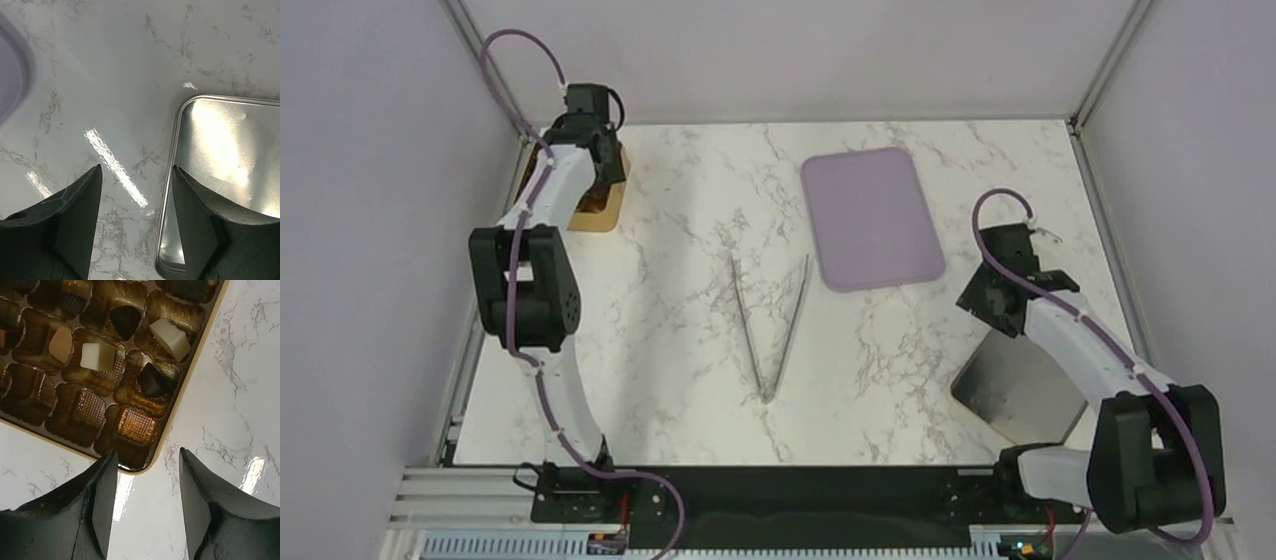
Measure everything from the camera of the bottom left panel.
Guess how far the square golden box @ (133, 425) is from the lens. I need it in inches. Round it. Return JSON. Answer: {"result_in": 10}
The chocolate @ (97, 355) less wide than 0.4in? Return JSON. Answer: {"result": false}
